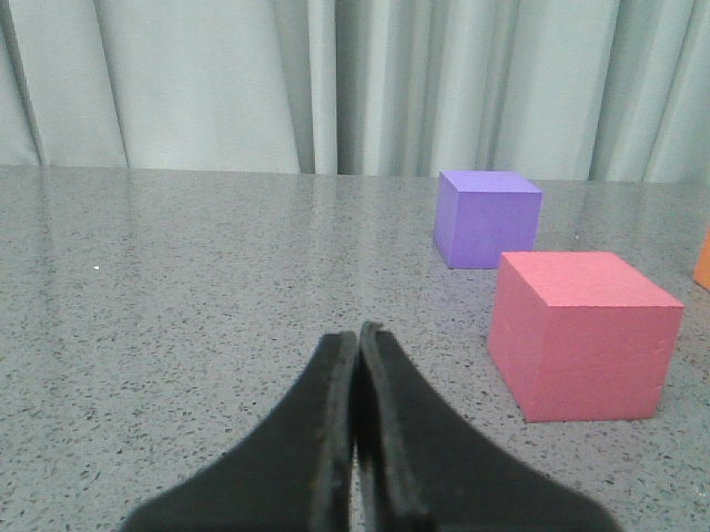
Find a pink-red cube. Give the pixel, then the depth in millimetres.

[582, 349], 234 millimetres

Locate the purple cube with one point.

[487, 217]

